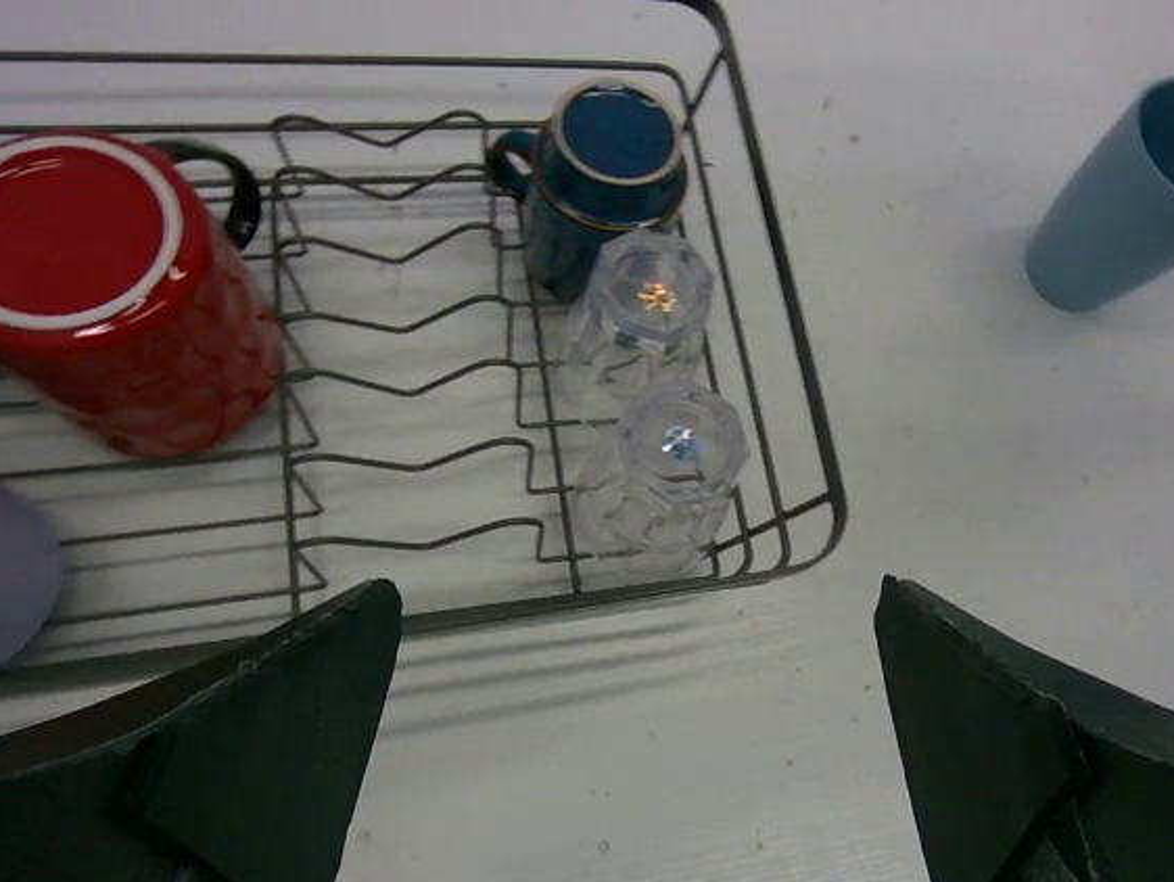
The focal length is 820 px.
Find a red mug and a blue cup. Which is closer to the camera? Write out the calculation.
Red mug: pixel (134, 318), depth ≈ 24.7 cm
Blue cup: pixel (1124, 207), depth ≈ 38.3 cm
Compare the depths: 24.7 < 38.3
Closer: red mug
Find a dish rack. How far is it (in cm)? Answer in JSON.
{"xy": [414, 450], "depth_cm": 36.0}
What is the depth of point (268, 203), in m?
0.385
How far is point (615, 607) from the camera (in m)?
0.354
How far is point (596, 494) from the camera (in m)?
0.314
